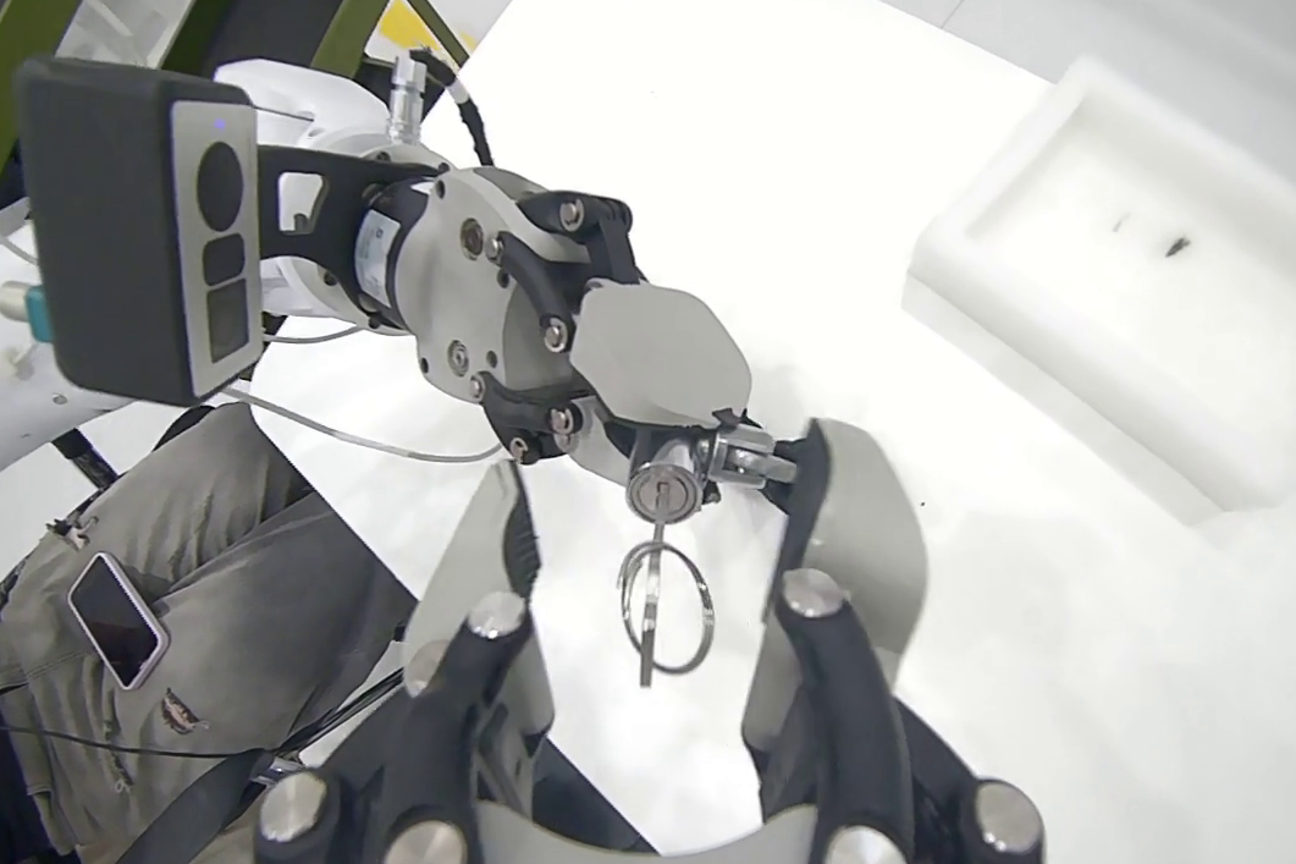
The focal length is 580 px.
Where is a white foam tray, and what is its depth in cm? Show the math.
Position in the image: (1153, 268)
Edges: (1082, 399), (1259, 163)
Size in pixels = sqrt((1259 - 1082)^2 + (399 - 163)^2) = 295 px
Physical size ≈ 16.8 cm
Distance from the camera = focal length * physical size / size in pixels = 580 * 16.8 / 295 = 33.0 cm
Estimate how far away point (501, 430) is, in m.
0.20
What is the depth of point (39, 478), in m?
1.54
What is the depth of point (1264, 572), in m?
0.33
